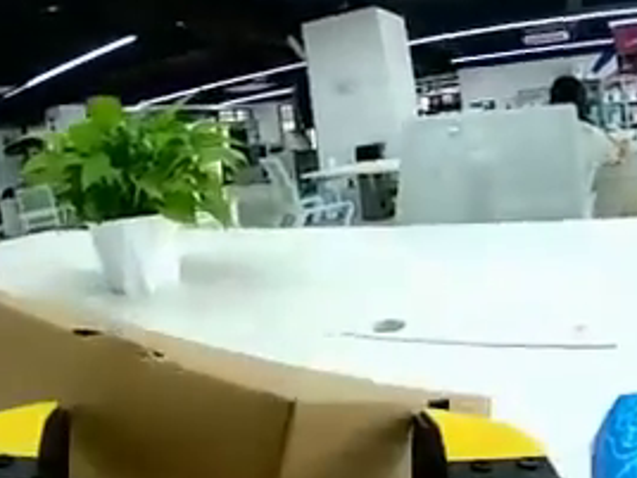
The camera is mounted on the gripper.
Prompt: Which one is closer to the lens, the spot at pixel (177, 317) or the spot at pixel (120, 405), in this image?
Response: the spot at pixel (120, 405)

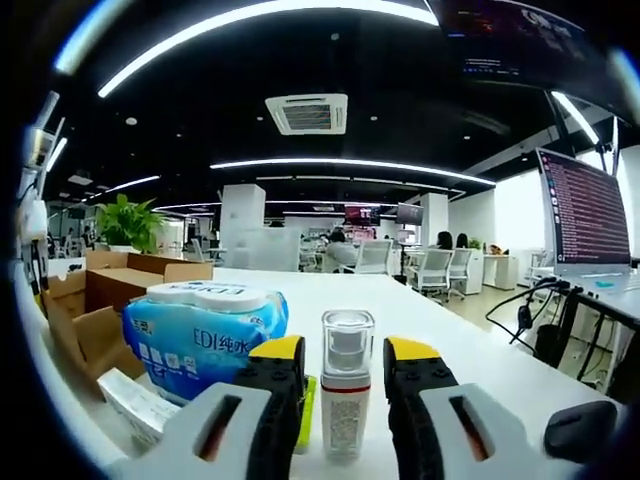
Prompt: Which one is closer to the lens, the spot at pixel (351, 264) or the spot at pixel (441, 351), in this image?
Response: the spot at pixel (441, 351)

